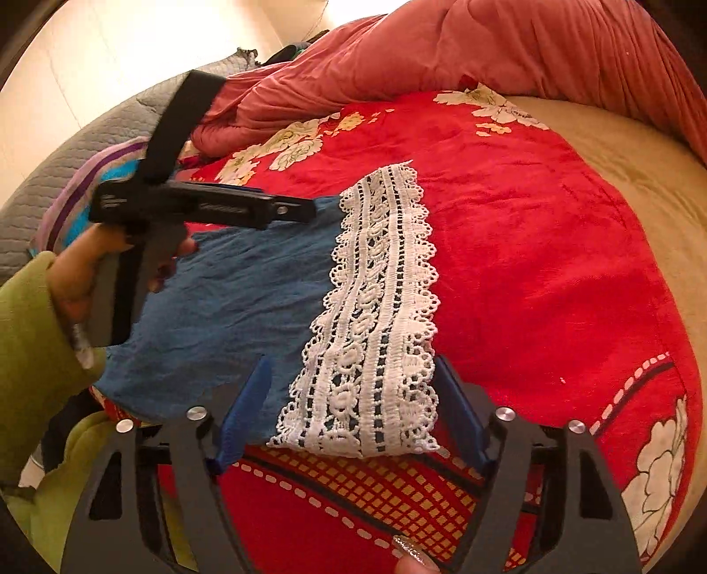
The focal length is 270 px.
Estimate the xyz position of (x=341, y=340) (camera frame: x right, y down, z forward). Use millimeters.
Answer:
(-4, 23, 124)

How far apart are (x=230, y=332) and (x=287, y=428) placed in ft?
0.318

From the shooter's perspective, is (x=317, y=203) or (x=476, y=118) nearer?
(x=317, y=203)

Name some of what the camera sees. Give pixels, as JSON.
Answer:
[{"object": "green sleeve", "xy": [40, 344]}, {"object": "bunched pink duvet", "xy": [486, 44]}, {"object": "lace hem", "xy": [380, 309]}, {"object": "striped cloth", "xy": [89, 186]}, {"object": "grey quilt", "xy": [66, 154]}, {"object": "beige sheet", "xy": [640, 176]}]

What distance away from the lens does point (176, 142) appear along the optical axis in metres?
0.123

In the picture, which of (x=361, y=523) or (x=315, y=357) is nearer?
(x=361, y=523)

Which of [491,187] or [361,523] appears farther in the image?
[491,187]

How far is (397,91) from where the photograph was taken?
1.482 feet

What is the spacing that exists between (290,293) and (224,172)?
0.582 meters

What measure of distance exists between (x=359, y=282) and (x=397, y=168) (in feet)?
0.332

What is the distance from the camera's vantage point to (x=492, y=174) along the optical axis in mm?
184

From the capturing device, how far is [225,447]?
0.208 feet

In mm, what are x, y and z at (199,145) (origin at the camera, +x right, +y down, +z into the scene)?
(-536, -516, 752)

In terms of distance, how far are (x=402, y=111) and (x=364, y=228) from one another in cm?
35.2

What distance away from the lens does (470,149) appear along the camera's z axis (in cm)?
22.4

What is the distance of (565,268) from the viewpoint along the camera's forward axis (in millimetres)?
109

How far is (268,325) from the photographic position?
165mm

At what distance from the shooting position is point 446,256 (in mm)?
147
